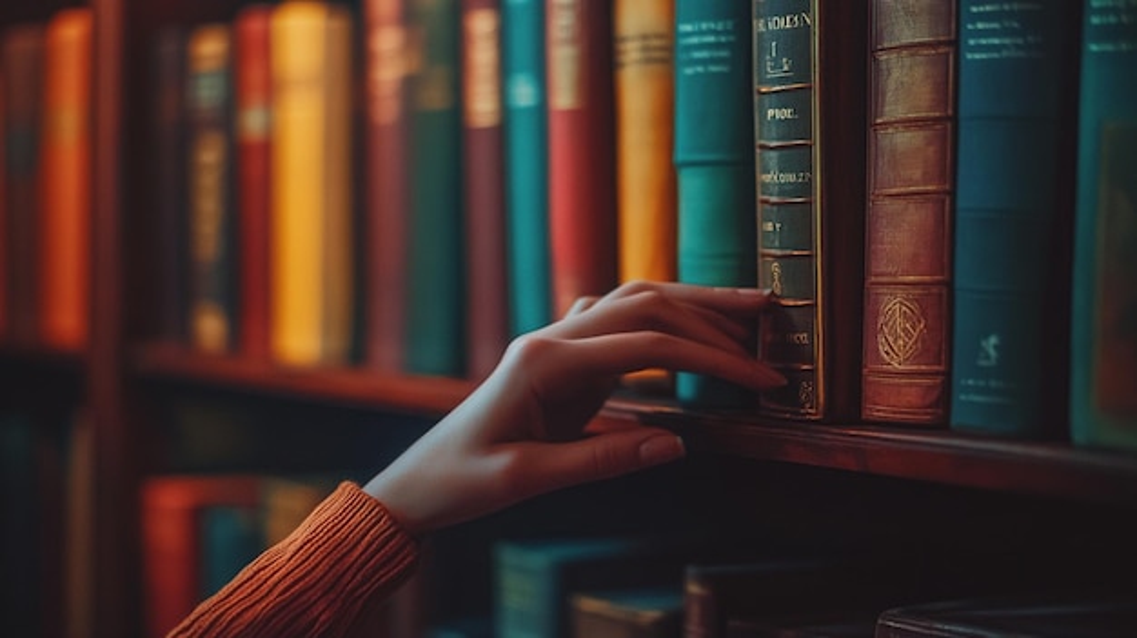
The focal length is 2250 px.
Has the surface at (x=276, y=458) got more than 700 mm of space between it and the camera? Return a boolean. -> true
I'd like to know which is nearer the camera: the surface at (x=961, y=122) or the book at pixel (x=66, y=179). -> The nearer one is the surface at (x=961, y=122).
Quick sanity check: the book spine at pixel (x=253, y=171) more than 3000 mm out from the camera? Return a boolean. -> false
